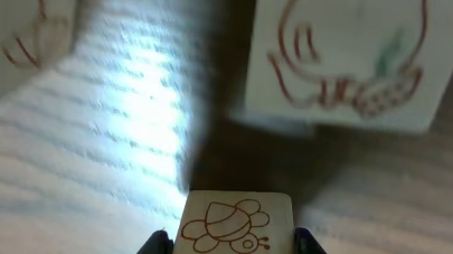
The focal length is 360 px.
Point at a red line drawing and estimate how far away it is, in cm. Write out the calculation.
Location: (230, 220)
Edges: (182, 227), (258, 227)
Span in pixels = 258 - 182 = 76 px
Physical span ~ 1.9 cm
Distance = focal length * physical span / span in pixels = 360 * 1.9 / 76 = 9.0 cm
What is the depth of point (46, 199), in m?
0.11
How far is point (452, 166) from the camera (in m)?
0.09
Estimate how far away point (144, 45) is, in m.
0.09
